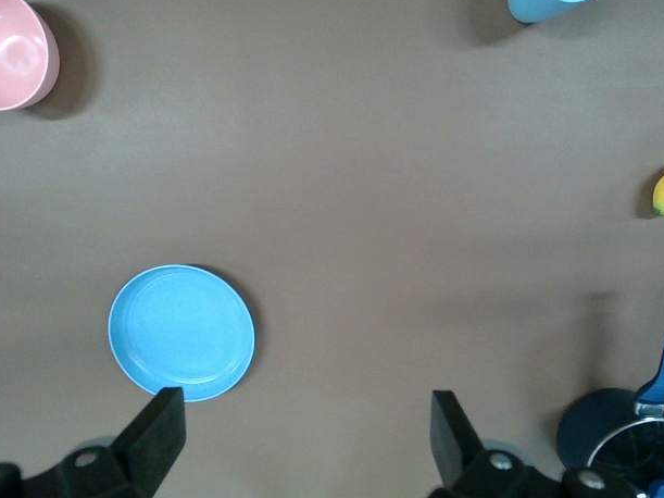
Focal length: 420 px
how much further back is the surface at (577, 274) compared to the surface at (65, 476)
In centimeters, please. Just the number.
46.4
Report the depth value at the surface at (510, 131). In centimeters, please. Just the number.
52.9
So how far is the surface at (227, 126) from the surface at (65, 476) (centimeters)? Just the number.
48.7
depth of the surface at (227, 126)
In centimeters, please. Just the number.
53.5
the surface at (58, 62) vs the surface at (44, 413), which is further away
surface at (44, 413)
